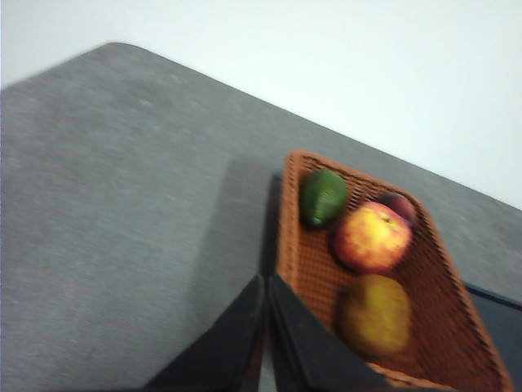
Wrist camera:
Q: How far forward, along the gripper's axis, is the basket located at (426, 284) from the tips of the jaws? [centimeters]
A: Roughly 22.9 cm ahead of the tips.
Q: Need the left-right offset of the basket located at (426, 284) wrt the fingertips. [centimeters]
A: Best guess: 16.6 cm right.
